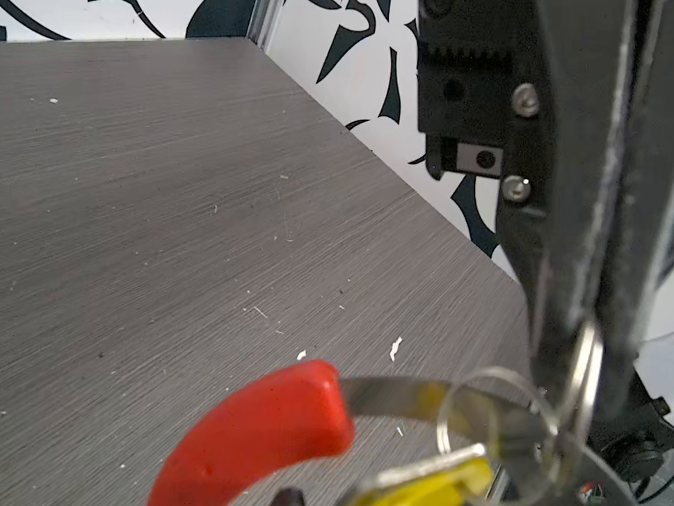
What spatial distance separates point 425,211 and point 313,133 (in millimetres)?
208

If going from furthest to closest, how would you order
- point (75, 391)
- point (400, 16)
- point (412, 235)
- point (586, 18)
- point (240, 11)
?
point (240, 11)
point (400, 16)
point (412, 235)
point (75, 391)
point (586, 18)

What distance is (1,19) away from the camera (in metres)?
0.59

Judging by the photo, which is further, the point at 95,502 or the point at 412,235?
the point at 412,235

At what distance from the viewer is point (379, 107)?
817mm

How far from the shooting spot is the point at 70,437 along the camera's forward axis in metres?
0.33

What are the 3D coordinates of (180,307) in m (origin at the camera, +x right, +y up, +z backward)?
(-0.139, -0.046, -0.433)

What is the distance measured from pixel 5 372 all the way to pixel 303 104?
1.868 feet

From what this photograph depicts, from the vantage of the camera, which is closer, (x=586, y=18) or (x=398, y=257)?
(x=586, y=18)

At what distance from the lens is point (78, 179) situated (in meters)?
0.48

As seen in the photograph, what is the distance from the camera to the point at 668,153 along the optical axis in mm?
62

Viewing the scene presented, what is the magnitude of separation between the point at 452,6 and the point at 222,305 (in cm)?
38.4

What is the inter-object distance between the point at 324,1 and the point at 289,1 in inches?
3.13

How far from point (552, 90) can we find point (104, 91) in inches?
24.95

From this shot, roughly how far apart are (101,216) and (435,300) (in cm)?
38.3

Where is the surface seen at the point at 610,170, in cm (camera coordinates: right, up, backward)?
(3.8, 1.1, -6.3)

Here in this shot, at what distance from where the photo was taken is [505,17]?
10.5cm

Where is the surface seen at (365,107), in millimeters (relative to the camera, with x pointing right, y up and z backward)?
(55, 244, -833)

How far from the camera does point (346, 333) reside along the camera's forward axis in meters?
0.49

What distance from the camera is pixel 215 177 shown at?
0.57 m

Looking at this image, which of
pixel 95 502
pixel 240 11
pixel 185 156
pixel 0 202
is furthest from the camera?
pixel 240 11

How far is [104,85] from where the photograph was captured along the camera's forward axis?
60.2 cm

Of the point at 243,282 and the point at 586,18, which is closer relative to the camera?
the point at 586,18
